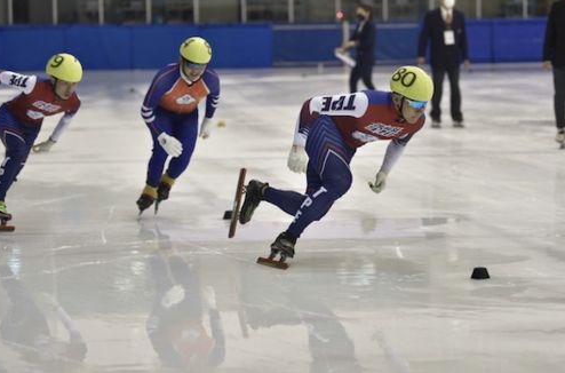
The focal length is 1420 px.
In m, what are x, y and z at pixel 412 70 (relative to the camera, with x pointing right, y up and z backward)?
(0.72, 0.65, -7.93)

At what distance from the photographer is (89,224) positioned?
992cm

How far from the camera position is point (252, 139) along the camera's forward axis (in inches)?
640

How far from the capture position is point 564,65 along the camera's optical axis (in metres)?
13.8

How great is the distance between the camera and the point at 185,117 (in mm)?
10410

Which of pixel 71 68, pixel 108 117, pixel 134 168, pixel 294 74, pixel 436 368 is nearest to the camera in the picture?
pixel 436 368

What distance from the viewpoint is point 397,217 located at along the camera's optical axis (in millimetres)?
10046

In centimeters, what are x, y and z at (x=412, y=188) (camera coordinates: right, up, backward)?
(107, -1, -1169)

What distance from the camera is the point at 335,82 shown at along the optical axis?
2657 centimetres

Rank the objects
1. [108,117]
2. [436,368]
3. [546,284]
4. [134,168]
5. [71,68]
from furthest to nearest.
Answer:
[108,117]
[134,168]
[71,68]
[546,284]
[436,368]

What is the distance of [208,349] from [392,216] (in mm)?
4275

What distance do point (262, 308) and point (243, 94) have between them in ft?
56.8

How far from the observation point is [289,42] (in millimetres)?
35251

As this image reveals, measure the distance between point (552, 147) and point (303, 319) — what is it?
8367 millimetres

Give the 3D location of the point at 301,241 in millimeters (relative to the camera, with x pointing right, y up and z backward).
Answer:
(120, -354, -9051)

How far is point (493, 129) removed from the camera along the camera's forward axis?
16.6m

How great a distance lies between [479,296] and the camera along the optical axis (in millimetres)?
7139

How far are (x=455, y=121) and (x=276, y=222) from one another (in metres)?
7.76

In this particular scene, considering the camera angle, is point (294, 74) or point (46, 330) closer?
point (46, 330)

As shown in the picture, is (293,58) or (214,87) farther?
(293,58)

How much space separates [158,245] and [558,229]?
8.61 ft

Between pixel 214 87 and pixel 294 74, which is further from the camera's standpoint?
pixel 294 74

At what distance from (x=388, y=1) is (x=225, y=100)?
1450 cm
